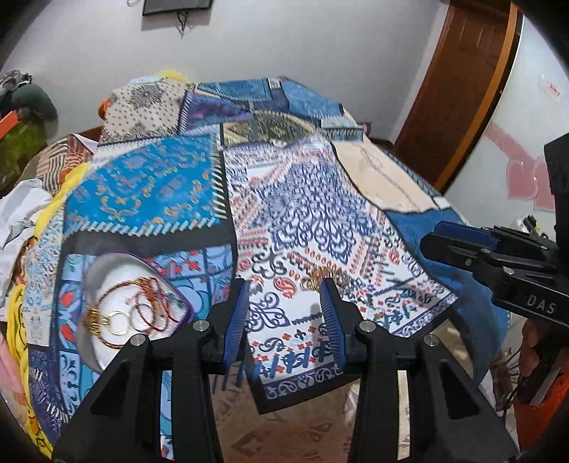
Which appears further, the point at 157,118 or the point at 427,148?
the point at 427,148

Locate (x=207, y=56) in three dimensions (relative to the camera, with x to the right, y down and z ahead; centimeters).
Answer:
(-46.8, -104.6, 94.8)

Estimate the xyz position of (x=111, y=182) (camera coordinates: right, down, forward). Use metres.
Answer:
(-0.222, -0.060, 0.209)

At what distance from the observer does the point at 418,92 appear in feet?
4.851

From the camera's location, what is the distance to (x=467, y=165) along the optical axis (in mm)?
858

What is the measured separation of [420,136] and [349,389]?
2121 millimetres

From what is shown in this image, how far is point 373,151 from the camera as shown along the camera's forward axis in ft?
1.301

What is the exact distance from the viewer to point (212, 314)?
8.6 cm

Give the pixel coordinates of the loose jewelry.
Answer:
[316, 279]

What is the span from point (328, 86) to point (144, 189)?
5.343 feet

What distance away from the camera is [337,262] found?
0.561 ft

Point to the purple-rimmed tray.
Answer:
[178, 303]

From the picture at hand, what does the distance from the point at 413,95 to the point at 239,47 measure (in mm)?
1633

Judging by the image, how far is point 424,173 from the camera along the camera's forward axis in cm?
158.0

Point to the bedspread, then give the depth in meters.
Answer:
(391, 178), 0.332 meters

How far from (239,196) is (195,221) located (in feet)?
0.201

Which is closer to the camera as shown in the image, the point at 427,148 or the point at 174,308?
the point at 174,308

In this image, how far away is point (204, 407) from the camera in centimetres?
4.1

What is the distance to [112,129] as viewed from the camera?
1.220 ft
